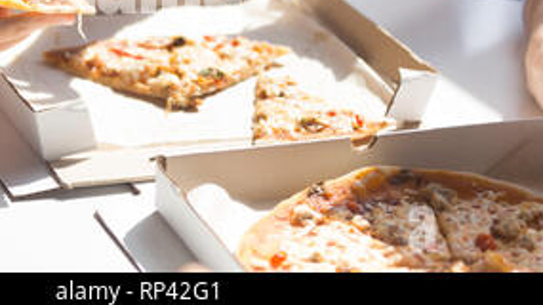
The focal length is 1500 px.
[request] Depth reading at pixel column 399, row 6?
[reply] about 5.3 feet
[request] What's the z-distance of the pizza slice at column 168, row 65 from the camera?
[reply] about 4.8 feet
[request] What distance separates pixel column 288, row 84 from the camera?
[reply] about 4.7 feet
